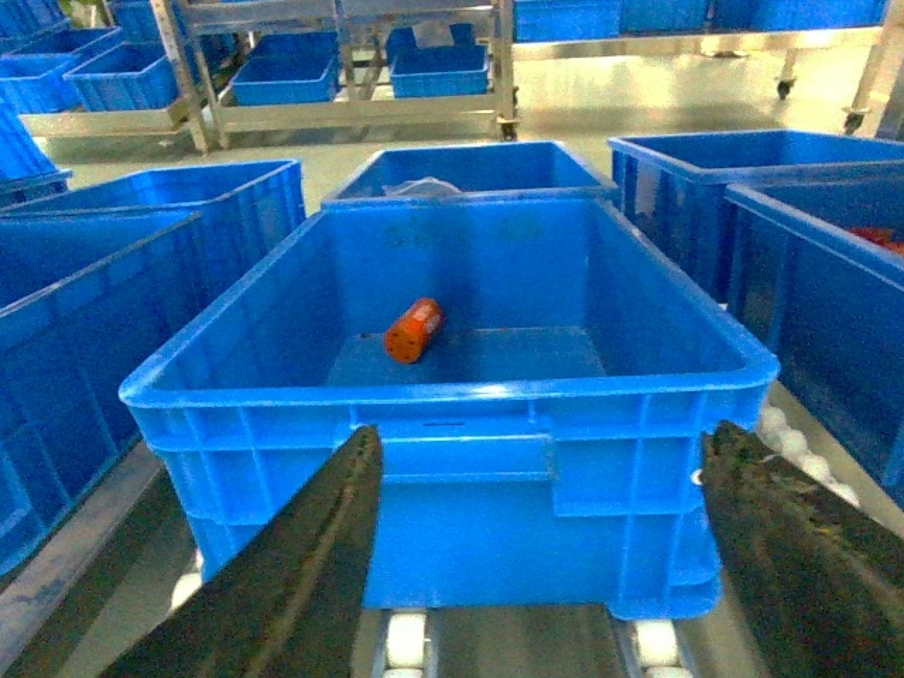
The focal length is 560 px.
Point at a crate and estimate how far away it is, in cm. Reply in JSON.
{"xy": [466, 482], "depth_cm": 28.1}
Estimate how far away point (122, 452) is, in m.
0.497
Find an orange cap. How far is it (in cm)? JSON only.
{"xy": [413, 329], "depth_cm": 60.3}
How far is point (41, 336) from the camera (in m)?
0.415
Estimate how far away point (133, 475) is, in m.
0.445
